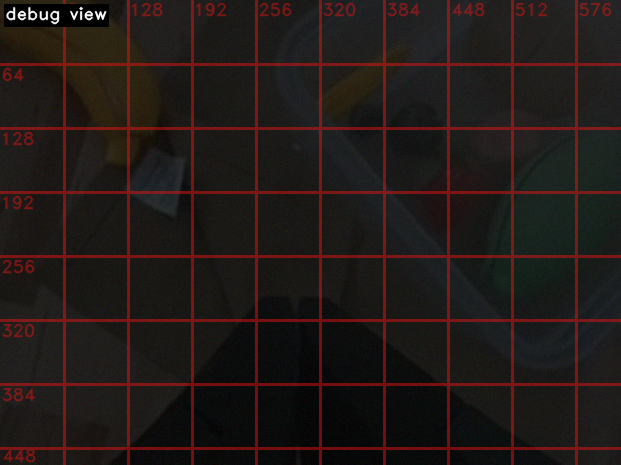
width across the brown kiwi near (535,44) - 0.064 m
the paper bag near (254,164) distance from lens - 0.369 m
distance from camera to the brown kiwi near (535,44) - 0.375 m
